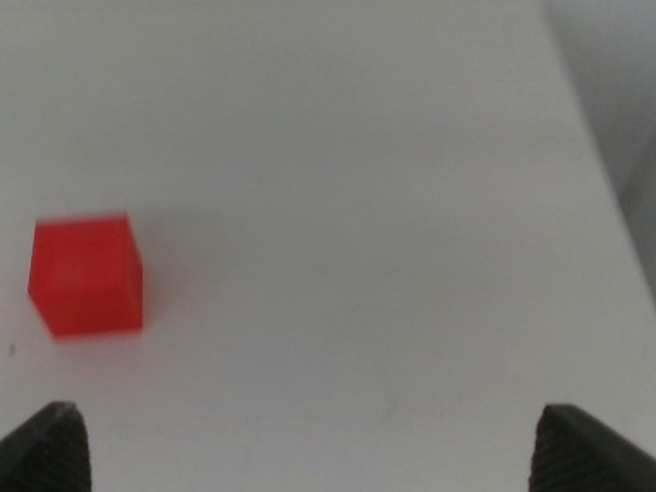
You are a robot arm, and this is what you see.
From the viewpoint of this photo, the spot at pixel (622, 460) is 9.9 centimeters away.
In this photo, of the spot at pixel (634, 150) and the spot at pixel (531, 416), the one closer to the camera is the spot at pixel (531, 416).
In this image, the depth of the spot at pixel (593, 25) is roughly 69.8 centimeters.
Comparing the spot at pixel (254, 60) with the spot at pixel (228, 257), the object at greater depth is the spot at pixel (254, 60).
